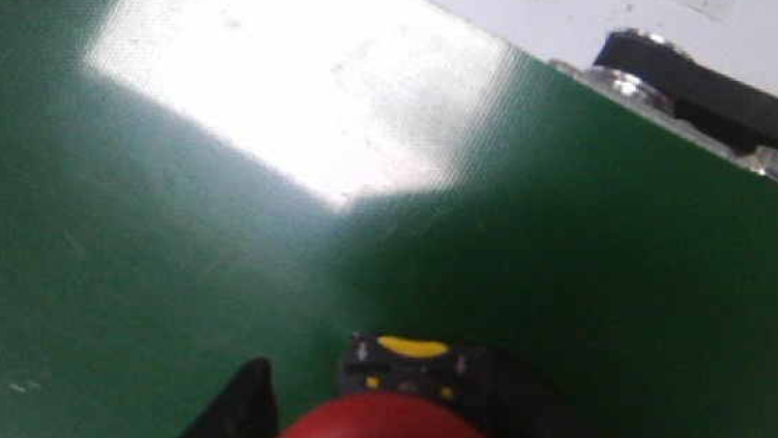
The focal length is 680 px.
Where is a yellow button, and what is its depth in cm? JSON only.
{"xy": [405, 346], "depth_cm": 10.8}
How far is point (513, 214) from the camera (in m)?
0.162
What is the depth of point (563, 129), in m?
0.161
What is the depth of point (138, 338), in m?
0.168
